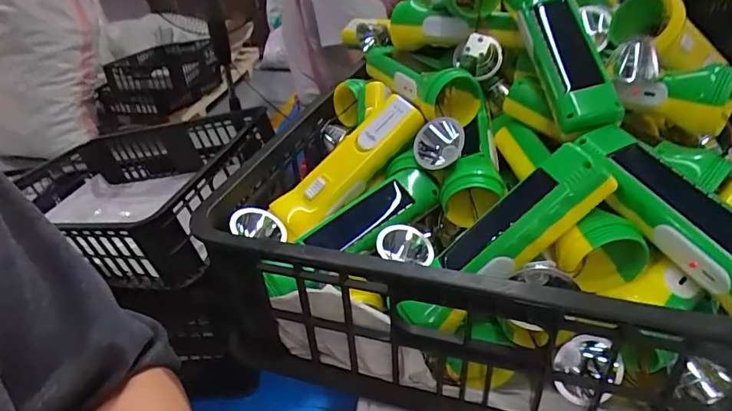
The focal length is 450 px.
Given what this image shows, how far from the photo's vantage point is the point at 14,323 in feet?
0.667

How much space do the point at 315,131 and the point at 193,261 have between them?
35.8 cm

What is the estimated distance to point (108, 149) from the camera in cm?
110.8

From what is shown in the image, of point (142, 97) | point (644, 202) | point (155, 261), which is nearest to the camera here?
point (644, 202)

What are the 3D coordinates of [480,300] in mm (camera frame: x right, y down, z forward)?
(65, 53, 256)

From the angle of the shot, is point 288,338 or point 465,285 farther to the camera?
point 288,338

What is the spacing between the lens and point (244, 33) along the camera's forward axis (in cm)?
223.6

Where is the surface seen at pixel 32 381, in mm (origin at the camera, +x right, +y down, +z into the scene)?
(-167, 88, 227)

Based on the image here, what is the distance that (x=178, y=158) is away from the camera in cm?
103.4

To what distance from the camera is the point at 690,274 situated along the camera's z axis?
262 millimetres

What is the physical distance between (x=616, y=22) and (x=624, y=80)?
8.5cm

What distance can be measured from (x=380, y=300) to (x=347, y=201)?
98mm

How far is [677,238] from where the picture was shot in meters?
0.265

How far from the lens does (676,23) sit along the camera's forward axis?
0.358 m

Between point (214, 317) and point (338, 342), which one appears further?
point (214, 317)

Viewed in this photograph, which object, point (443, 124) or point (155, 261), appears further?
point (155, 261)

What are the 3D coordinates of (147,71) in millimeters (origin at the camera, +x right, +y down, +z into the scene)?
(-934, -573, 1942)

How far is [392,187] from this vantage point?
0.379 m

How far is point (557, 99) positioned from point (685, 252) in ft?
0.460

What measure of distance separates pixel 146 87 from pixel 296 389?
58.38 inches

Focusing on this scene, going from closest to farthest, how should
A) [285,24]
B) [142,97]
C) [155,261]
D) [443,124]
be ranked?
[443,124]
[155,261]
[285,24]
[142,97]

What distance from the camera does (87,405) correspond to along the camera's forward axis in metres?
0.247

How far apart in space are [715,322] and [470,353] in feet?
0.425
